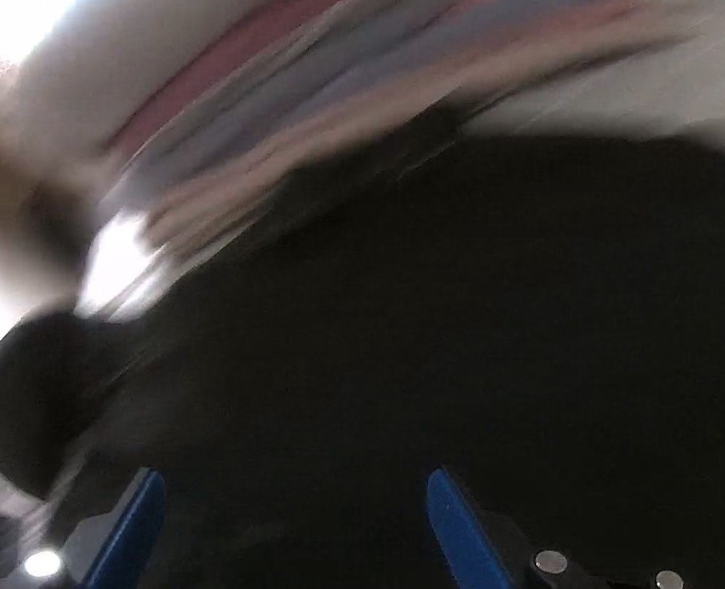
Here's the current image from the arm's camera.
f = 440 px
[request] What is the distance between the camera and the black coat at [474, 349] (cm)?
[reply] Roughly 17.2 cm
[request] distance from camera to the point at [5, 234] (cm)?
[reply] Roughly 162.5 cm
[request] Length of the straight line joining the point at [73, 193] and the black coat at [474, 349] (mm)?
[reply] Roughly 2218 mm
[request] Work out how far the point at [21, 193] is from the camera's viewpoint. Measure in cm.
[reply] Roughly 158.0 cm
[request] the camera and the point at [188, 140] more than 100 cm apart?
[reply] No
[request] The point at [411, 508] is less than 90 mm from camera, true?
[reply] No
